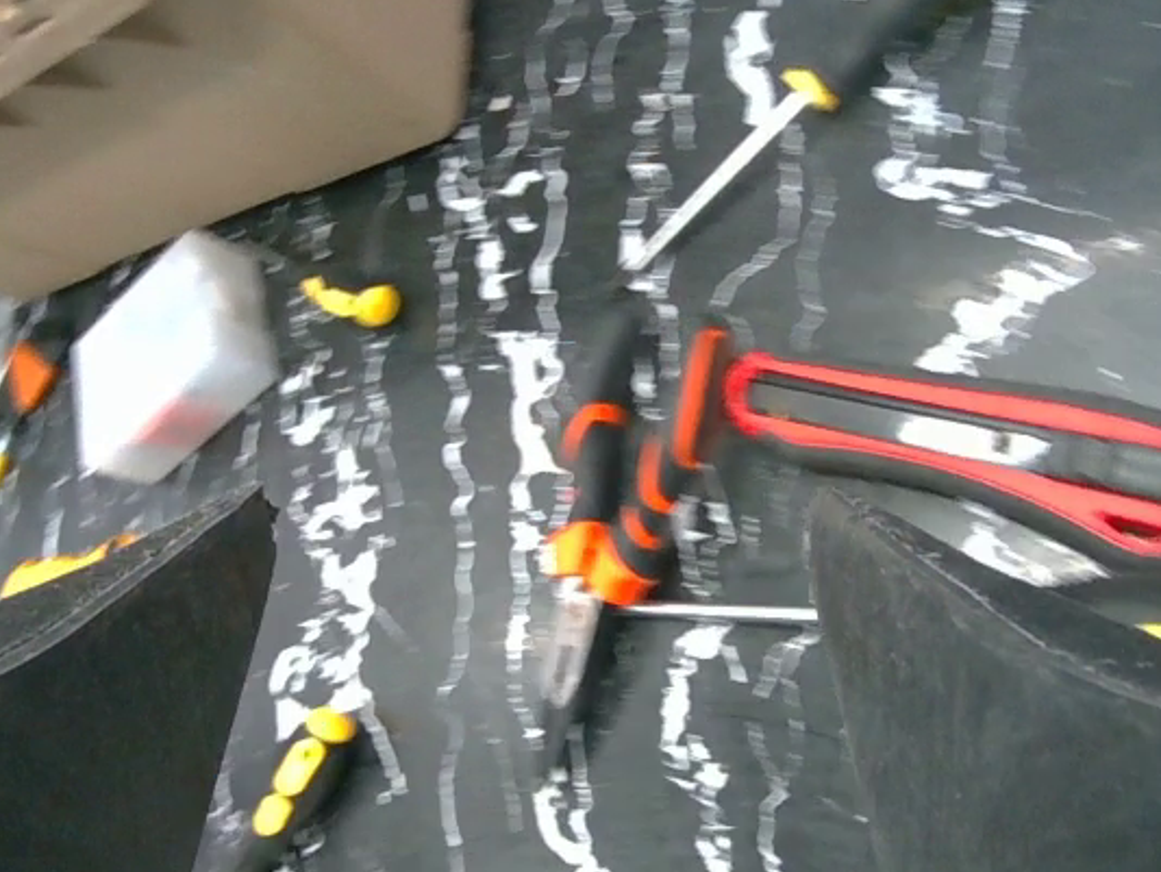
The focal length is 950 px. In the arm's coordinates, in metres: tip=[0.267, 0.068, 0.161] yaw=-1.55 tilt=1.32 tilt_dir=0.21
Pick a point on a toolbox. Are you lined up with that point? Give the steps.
Toolbox: pixel (64, 48)
Going straight down, the gripper lands at: (867, 616)
Offset right in the image ≈ -0.207 m
Offset up in the image ≈ 0.197 m
Image right, in the arm's axes = (cos(yaw), sin(yaw)) = (cos(-1.55), sin(-1.55)) = (0.021, -1.000)
Image up, in the arm's axes = (-sin(yaw), cos(yaw)) = (1.000, 0.021)
Move = offset right · image right + offset up · image up = -0.207 · (0.021, -1.000) + 0.197 · (1.000, 0.021) = (0.193, 0.211) m
New position = tip + move = (0.267, 0.068) + (0.193, 0.211) = (0.460, 0.279) m
Length of the move = √(0.193² + 0.211²) = 0.286 m
Lined up (within 0.02 m)? 0.286 ≥ 0.02, so no
